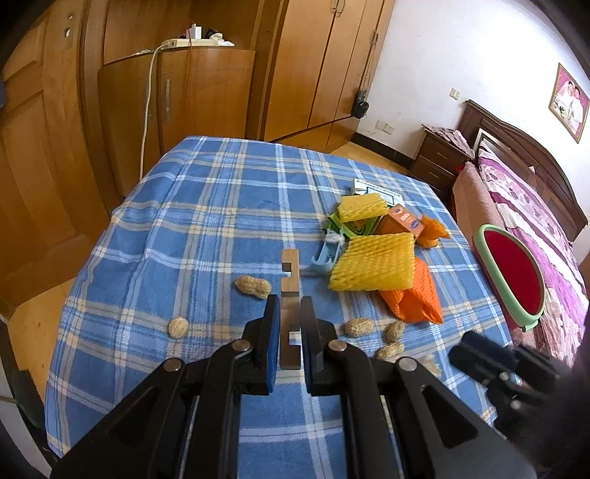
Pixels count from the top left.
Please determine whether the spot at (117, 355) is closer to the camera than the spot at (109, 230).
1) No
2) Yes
2
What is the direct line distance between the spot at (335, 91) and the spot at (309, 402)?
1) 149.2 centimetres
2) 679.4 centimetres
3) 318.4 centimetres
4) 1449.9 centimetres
1
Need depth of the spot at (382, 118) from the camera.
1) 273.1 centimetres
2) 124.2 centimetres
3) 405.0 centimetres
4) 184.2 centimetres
4
